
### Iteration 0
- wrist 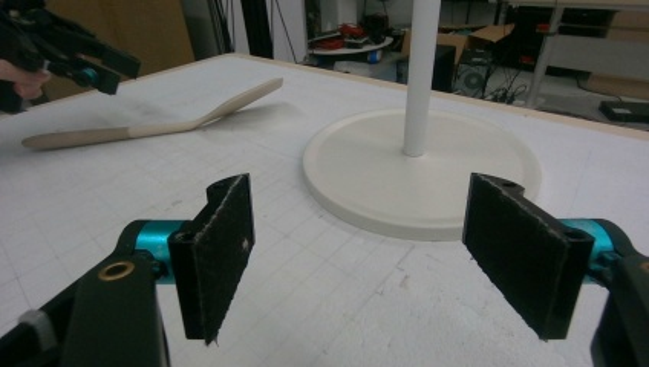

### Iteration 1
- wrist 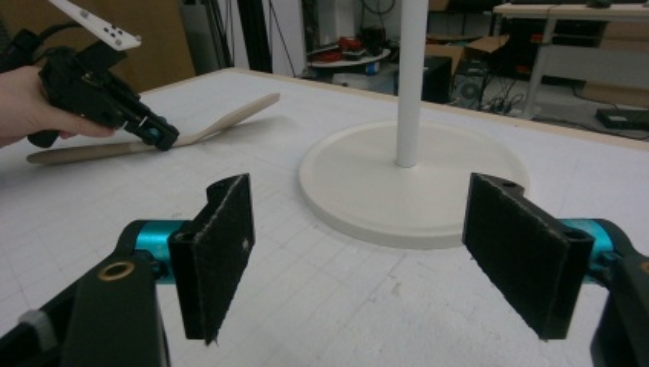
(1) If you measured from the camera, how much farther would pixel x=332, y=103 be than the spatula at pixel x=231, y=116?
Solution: Depth difference is 8.3cm.
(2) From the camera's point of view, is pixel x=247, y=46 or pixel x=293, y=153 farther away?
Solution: I'd go with pixel x=247, y=46.
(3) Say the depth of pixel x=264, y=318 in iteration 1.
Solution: 19.9cm or so.
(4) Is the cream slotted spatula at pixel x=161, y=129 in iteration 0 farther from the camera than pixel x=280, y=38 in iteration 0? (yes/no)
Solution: no
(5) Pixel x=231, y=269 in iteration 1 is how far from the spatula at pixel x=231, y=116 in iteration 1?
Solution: approx 37.3cm
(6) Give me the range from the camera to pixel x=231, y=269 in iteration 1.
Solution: Maybe 8.2cm.
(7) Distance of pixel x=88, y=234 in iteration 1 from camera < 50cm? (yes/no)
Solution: yes
